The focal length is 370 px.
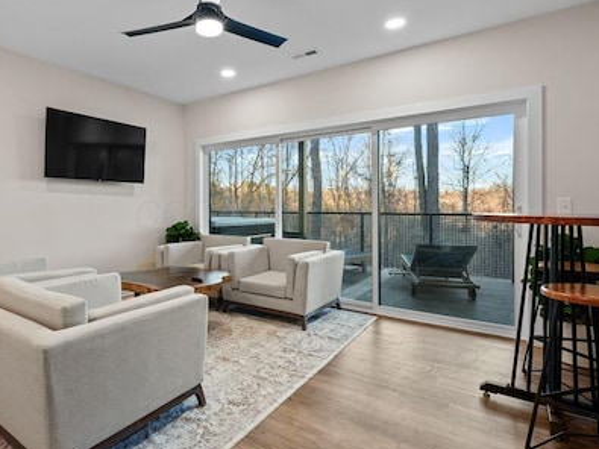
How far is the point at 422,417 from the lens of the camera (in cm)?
227

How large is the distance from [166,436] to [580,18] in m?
4.16

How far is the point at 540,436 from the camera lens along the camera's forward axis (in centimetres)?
223

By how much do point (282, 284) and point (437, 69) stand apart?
2.54 metres

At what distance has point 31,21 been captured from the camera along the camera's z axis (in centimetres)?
271

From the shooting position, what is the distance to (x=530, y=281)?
9.30 feet

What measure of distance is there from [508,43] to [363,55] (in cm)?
123

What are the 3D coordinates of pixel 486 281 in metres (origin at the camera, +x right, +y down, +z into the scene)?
(1.68, 0.52, 3.93)

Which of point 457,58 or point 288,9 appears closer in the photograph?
point 288,9

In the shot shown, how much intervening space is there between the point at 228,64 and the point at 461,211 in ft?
9.25

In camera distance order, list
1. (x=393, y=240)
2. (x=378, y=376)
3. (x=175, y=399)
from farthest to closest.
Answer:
(x=393, y=240)
(x=378, y=376)
(x=175, y=399)

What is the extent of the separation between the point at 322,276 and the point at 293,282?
0.35 m

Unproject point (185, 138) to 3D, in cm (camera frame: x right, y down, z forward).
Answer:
(-177, -131, 540)

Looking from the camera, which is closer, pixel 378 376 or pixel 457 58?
pixel 378 376

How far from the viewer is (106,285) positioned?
2.46 m

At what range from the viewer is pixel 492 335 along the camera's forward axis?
3.74 m

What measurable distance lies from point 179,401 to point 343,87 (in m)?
3.56

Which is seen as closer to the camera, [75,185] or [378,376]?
[378,376]

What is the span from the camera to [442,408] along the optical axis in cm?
239

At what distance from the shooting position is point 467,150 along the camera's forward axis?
389 cm

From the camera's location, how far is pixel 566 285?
2.09 metres

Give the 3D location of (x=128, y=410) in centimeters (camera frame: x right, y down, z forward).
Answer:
(-79, 85, 161)

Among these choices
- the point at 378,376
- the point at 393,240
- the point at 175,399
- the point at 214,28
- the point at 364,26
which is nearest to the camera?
the point at 175,399
